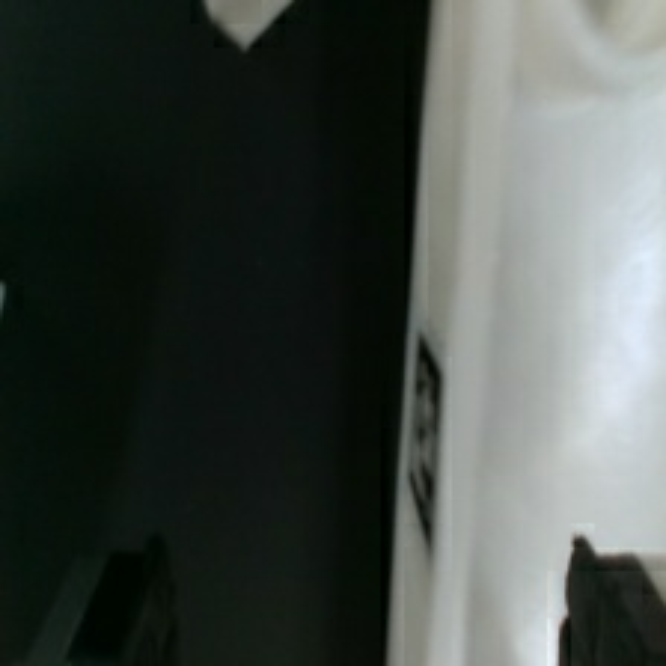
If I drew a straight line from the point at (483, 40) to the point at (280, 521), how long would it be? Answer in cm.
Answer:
8.0 cm.
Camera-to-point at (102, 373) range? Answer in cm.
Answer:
11.2 cm.
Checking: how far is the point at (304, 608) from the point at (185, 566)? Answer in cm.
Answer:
3.1 cm.
